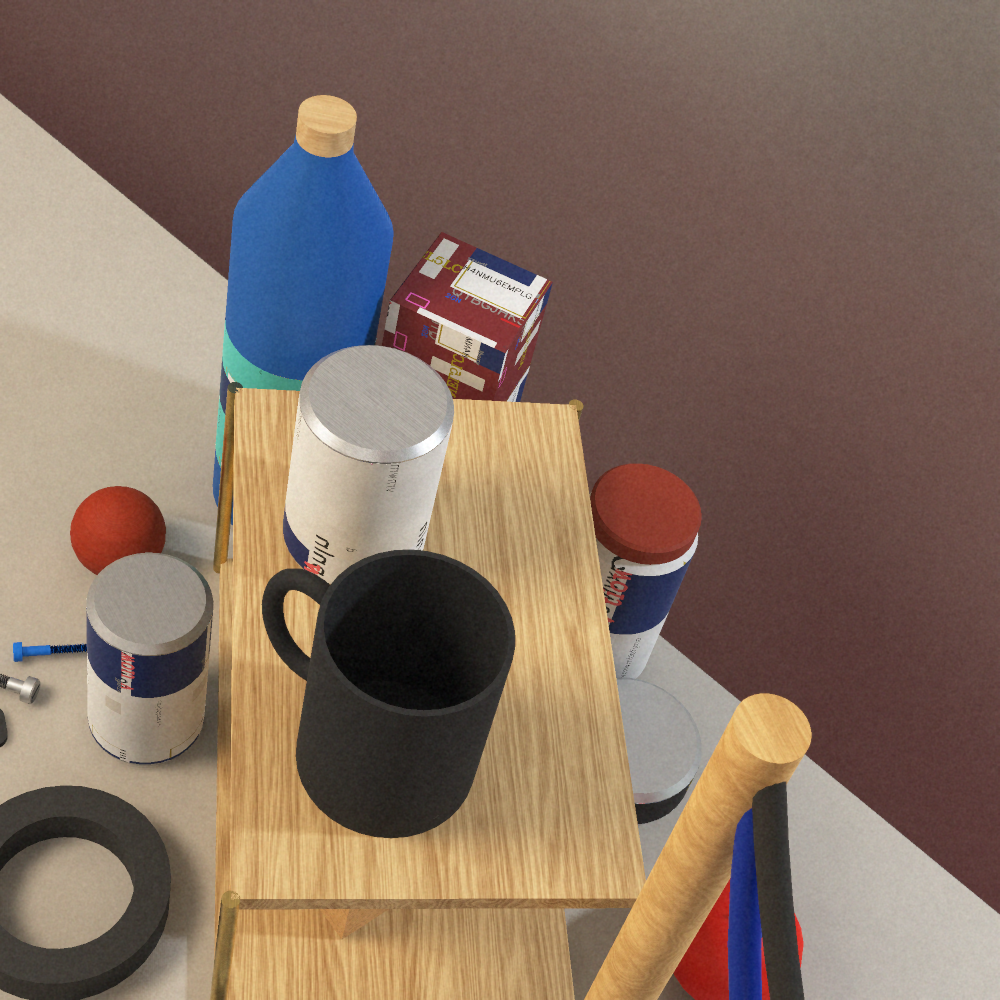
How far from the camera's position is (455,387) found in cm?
101.6

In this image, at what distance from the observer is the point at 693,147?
131.2 centimetres

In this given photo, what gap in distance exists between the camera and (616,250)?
1426 millimetres

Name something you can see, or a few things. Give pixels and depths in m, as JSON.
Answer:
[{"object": "bolt", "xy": [44, 650], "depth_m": 1.037}, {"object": "can", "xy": [147, 657], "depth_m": 0.921}]

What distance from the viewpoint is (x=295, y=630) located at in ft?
2.897

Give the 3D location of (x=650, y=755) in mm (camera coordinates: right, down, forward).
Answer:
(88, 149, 1033)

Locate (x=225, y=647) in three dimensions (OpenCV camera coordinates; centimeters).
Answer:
(-16.4, 8.8, 105.7)

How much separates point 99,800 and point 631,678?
319 millimetres

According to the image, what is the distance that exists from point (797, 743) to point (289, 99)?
44.29 inches

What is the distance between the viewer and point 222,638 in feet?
3.481

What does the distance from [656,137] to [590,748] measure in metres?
0.611

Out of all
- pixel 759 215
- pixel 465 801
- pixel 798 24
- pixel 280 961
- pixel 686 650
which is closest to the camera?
pixel 465 801

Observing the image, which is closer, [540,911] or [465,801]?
[465,801]

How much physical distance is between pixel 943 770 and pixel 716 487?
304mm

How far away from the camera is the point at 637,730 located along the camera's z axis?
1.042 meters

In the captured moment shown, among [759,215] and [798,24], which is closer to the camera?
[798,24]

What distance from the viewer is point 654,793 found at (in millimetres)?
1018

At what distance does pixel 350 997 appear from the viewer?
0.937 metres
